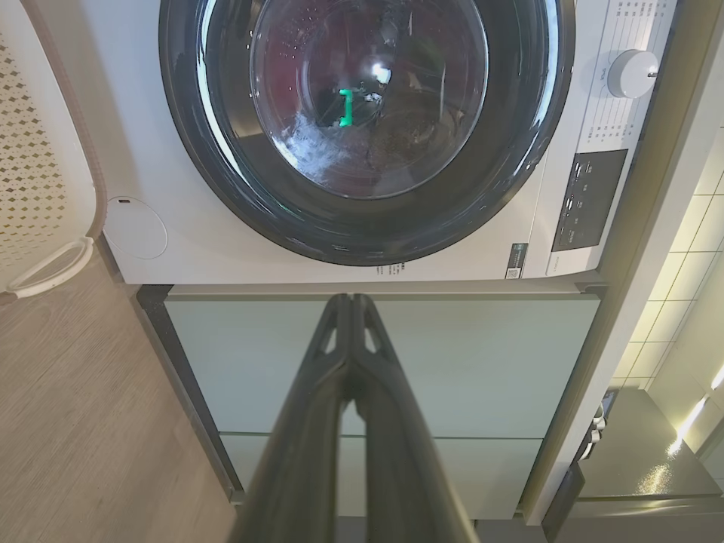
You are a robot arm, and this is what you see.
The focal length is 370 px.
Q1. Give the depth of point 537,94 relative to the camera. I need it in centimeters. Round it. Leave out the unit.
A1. 45

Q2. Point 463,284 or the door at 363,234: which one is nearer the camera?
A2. door at 363,234

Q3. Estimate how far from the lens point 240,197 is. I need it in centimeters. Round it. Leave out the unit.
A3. 51

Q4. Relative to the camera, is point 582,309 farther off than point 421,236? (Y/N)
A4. Y

